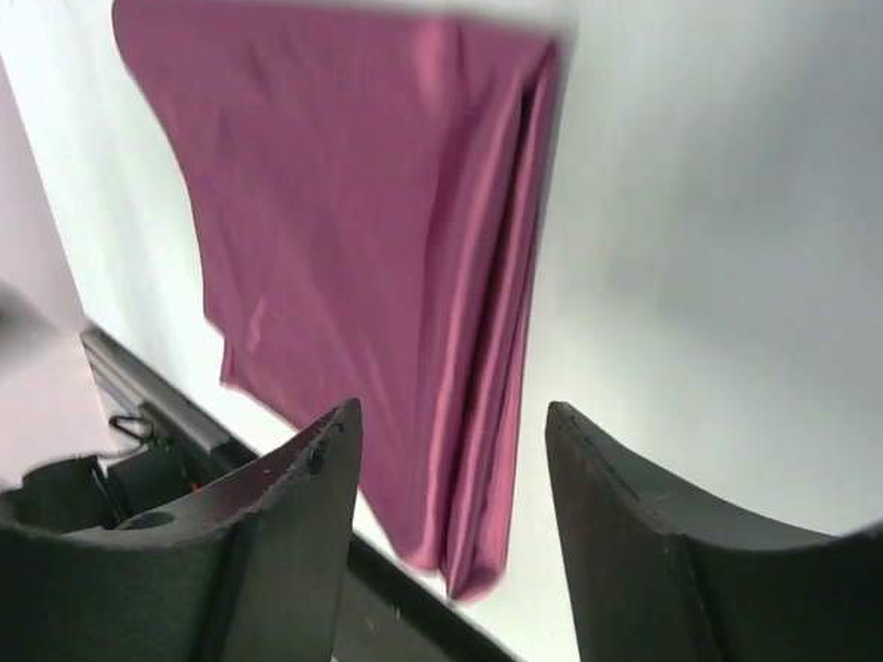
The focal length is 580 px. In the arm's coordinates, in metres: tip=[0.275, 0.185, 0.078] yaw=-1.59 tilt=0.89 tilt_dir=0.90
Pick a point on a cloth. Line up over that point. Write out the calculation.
Cloth: at (360, 148)
Spot straight below the gripper: (599, 328)
Gap right in the image ≈ -0.115 m
Gap up in the image ≈ 0.052 m
Image right, in the arm's axes = (cos(yaw), sin(yaw)) = (cos(-1.59), sin(-1.59)) = (-0.019, -1.000)
Image up, in the arm's axes = (-sin(yaw), cos(yaw)) = (1.000, -0.019)
Move = gap right × image right + gap up × image up = -0.115 × (-0.019, -1.000) + 0.052 × (1.000, -0.019) = (0.054, 0.114) m
New position = tip + move = (0.275, 0.185) + (0.054, 0.114) = (0.329, 0.299) m
Length of the move = √(0.054² + 0.114²) = 0.126 m
Lined up already (within 0.02 m)? 0.126 ≥ 0.02, so no
